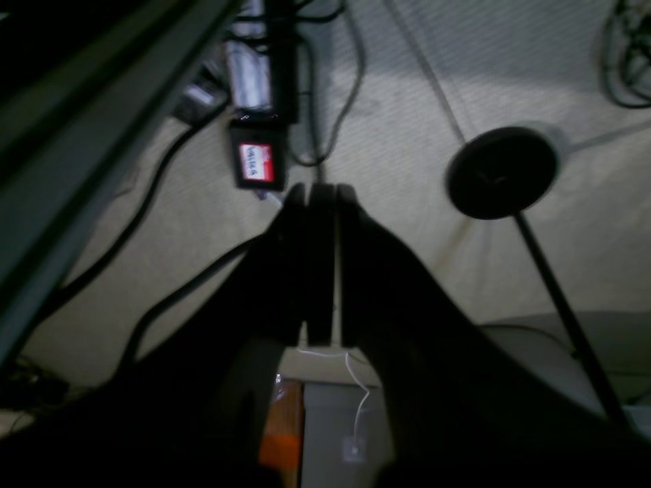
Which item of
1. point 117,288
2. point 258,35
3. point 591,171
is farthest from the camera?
point 117,288

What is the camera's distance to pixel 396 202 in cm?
79.0

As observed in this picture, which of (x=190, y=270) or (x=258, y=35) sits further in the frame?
(x=190, y=270)

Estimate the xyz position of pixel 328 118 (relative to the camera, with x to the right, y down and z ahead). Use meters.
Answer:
(0.005, -0.223, 0.661)

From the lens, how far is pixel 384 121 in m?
0.664

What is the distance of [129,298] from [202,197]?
437 millimetres

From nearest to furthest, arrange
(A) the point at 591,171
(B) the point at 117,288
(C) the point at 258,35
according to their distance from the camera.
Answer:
(C) the point at 258,35, (A) the point at 591,171, (B) the point at 117,288

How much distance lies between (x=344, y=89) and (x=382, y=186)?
215mm

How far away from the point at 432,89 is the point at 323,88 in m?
0.184

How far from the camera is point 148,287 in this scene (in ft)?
3.216

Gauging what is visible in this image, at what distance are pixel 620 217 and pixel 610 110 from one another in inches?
10.72

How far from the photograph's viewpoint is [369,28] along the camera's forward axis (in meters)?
0.558

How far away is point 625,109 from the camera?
0.630 meters

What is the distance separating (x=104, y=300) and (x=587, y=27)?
3.940ft

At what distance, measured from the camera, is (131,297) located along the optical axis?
3.308ft

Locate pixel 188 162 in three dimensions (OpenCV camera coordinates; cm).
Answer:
(-26.3, -15.7, 71.6)

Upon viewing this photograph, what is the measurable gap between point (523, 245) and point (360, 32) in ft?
1.991

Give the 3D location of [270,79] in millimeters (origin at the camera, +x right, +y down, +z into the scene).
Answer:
(-83, -247, 560)

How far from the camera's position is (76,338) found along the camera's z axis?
1.158 m

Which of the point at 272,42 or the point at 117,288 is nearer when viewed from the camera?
the point at 272,42

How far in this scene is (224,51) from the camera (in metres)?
0.539

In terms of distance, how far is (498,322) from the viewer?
3.604ft

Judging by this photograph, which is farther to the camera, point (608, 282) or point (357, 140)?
point (608, 282)
